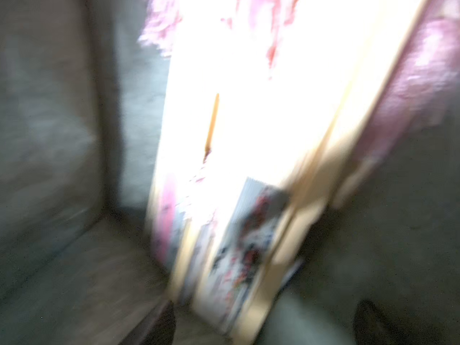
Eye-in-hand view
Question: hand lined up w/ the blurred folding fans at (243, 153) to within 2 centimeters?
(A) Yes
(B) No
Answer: B

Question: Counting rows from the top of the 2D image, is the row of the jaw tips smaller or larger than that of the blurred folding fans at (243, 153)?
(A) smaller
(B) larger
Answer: B

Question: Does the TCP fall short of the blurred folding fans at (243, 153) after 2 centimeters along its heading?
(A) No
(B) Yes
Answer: B

